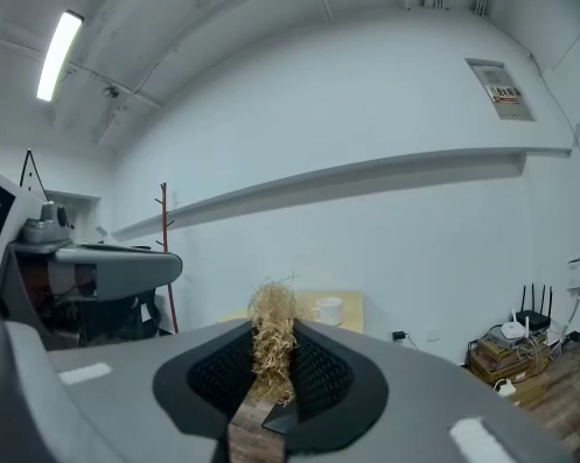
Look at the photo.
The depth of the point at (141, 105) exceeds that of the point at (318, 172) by 61.7 centimetres.
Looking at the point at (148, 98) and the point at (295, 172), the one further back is the point at (148, 98).
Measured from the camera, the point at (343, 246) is 107.7 centimetres away.
